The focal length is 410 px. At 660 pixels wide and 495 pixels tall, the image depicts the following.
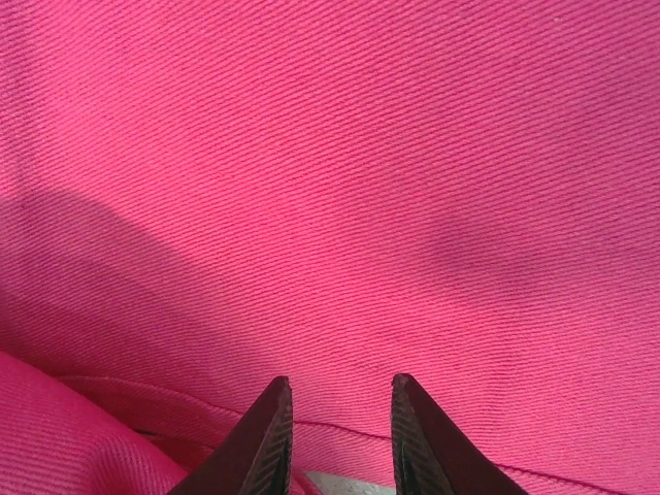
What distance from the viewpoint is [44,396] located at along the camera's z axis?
125 millimetres

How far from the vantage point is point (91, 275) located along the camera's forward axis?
14.2 centimetres

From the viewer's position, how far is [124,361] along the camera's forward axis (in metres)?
0.147

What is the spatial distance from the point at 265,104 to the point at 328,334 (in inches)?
2.72

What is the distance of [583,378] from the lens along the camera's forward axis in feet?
0.366

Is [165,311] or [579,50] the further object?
[165,311]

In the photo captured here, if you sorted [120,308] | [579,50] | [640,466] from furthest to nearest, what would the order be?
[120,308]
[640,466]
[579,50]

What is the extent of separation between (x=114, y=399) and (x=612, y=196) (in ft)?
0.575

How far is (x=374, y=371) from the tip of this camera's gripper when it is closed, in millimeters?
33

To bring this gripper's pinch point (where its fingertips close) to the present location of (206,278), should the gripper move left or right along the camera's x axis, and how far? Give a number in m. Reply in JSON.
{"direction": "left", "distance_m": 0.043}

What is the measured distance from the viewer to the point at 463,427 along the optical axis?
12.6 centimetres

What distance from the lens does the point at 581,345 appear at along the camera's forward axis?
108 mm

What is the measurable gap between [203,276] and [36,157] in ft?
0.218

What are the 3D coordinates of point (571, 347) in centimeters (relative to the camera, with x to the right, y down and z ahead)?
(6.4, 2.7, 10.9)

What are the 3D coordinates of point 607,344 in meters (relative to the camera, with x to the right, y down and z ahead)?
(0.073, 0.026, 0.106)

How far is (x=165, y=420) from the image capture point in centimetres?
14.9

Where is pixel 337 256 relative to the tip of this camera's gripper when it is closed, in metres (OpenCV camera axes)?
(-0.001, -0.033, 0.020)

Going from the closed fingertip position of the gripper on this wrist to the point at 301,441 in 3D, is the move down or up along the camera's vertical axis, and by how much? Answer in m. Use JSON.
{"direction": "down", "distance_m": 0.033}

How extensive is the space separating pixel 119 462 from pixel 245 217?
7.8 cm

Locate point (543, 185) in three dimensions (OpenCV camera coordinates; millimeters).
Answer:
(50, -15, 96)

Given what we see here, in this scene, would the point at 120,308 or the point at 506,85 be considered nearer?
the point at 506,85

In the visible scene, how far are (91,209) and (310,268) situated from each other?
0.076m

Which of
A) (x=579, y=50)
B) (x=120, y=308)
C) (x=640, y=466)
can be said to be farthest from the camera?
(x=120, y=308)

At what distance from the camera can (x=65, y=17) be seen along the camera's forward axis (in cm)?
10.8

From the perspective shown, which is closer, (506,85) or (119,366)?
(506,85)

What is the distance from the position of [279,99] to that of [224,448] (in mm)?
81

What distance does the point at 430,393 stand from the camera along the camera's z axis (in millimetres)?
124
